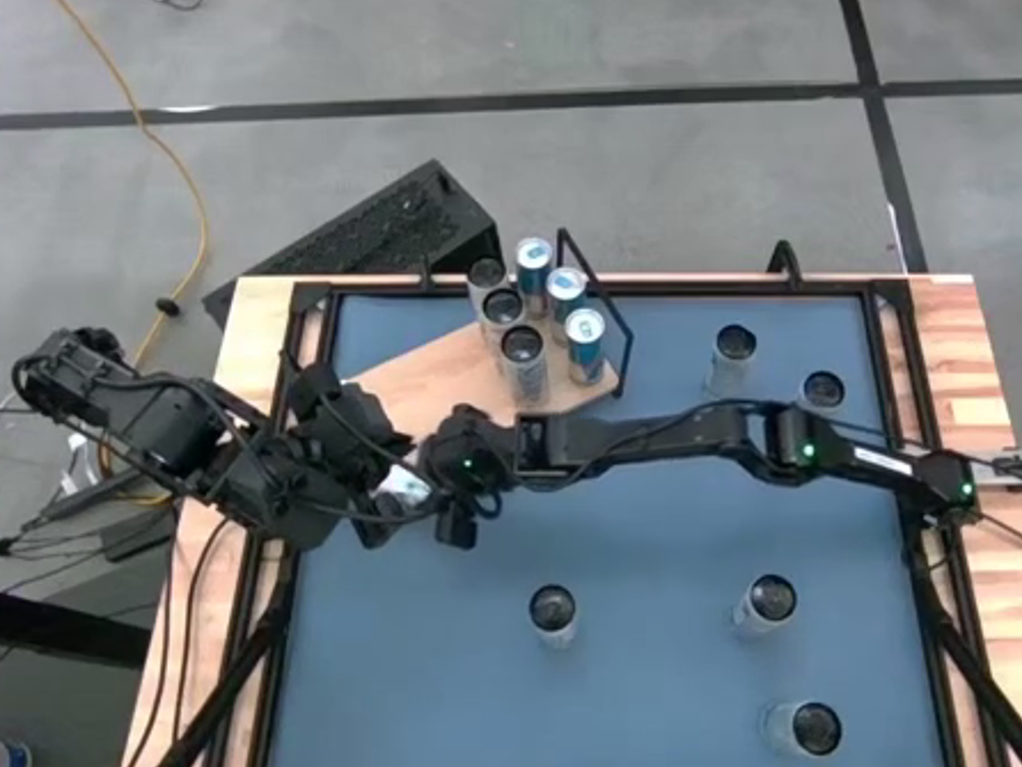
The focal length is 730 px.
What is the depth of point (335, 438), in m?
0.633
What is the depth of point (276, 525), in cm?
53.8
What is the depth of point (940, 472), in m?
0.900
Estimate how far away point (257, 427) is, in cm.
57.5
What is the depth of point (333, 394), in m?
0.630
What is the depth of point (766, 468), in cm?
77.9
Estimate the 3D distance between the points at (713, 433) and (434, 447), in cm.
33.3
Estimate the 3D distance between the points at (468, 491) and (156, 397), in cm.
41.3
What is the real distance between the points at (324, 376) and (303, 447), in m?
0.085
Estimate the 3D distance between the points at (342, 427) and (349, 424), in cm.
0.7
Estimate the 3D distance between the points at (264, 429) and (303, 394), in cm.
13.2
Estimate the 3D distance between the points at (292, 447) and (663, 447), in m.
0.369
